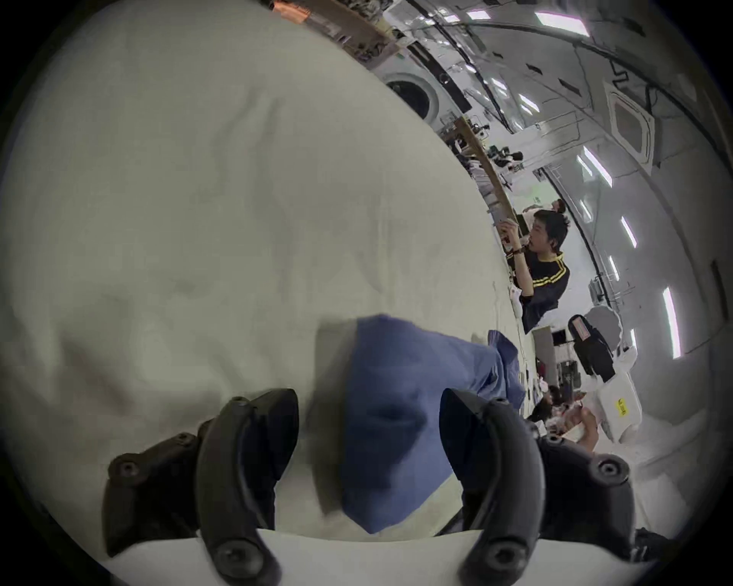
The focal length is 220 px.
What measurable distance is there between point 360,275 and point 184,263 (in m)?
0.11

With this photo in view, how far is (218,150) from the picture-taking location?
0.09 meters

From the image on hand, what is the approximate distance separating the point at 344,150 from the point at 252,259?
0.517 feet

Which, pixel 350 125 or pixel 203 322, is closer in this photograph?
pixel 203 322

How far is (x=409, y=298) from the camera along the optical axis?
0.19m

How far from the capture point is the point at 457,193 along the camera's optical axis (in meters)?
0.52

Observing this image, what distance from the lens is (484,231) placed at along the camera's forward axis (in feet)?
2.16

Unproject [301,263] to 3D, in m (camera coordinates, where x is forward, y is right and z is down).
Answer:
(0.122, -0.038, -0.017)

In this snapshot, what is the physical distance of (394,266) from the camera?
189 millimetres

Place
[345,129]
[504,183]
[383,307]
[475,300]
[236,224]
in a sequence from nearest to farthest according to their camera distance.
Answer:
1. [236,224]
2. [383,307]
3. [345,129]
4. [475,300]
5. [504,183]

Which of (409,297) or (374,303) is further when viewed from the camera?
(409,297)

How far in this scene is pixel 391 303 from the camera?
17.1 centimetres

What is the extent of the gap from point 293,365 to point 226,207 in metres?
0.09

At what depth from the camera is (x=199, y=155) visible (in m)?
0.08

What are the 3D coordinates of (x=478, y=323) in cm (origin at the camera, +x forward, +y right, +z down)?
(32.8, 18.6, 5.0)

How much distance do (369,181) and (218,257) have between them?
16.7cm

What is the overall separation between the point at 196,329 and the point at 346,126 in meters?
0.26

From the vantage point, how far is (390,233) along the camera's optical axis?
0.657ft

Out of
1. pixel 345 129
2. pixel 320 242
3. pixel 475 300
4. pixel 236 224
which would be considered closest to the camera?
pixel 236 224

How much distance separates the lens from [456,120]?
1.07 m

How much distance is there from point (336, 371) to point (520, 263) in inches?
41.71

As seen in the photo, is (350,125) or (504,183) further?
(504,183)

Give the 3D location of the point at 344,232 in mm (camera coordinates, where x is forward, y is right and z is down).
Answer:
(154, -16, -45)
